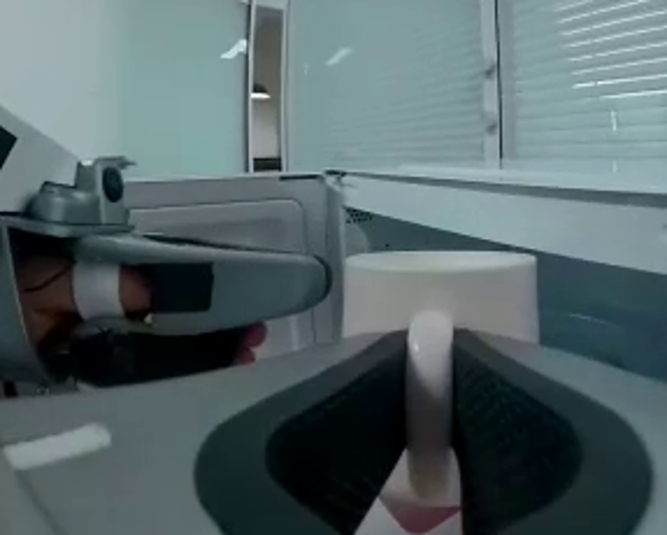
Question: Guess how far the spot at pixel (259, 119) is from the lens.
Answer: 245.1 centimetres

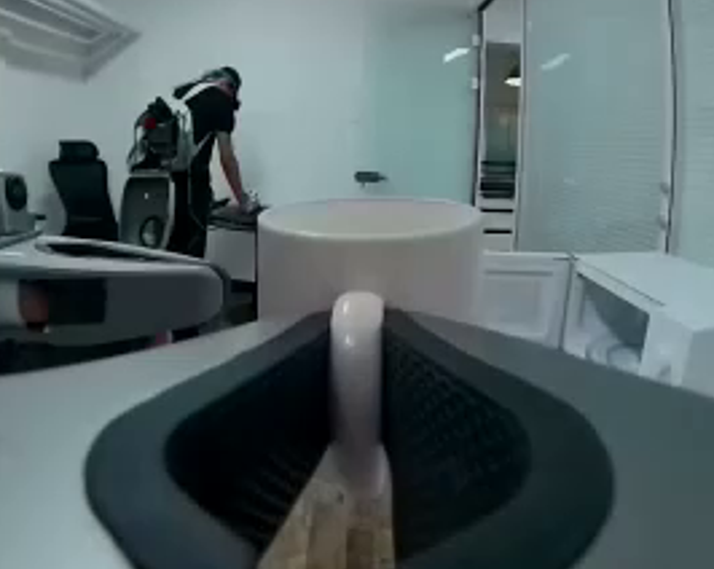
Question: Guess how far the spot at pixel (693, 202) is from the lens.
Answer: 89.9 centimetres

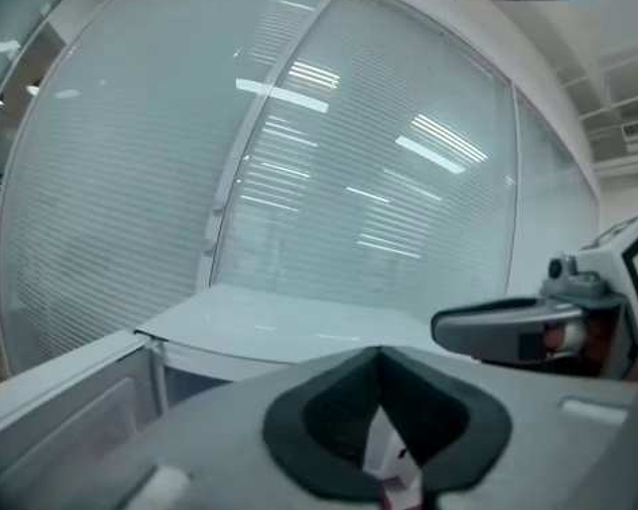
Question: Guess how far the spot at pixel (498, 80) is from the lens.
Answer: 66.1 centimetres

